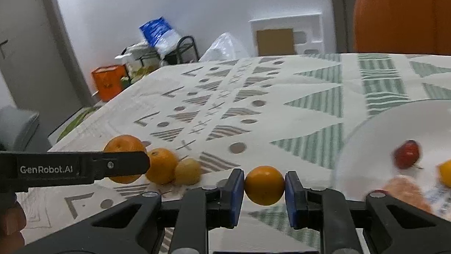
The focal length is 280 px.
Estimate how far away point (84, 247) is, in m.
0.050
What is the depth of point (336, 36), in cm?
164.4
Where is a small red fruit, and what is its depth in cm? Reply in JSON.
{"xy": [407, 154], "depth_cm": 20.7}
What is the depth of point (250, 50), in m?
1.852
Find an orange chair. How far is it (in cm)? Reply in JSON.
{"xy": [435, 10], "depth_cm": 60.0}
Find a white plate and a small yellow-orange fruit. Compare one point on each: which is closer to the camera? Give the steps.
White plate: at (431, 120), depth ≈ 23.3 cm
Small yellow-orange fruit: at (265, 184), depth ≈ 12.9 cm
Comparison: 12.9 < 23.3
Closer: small yellow-orange fruit
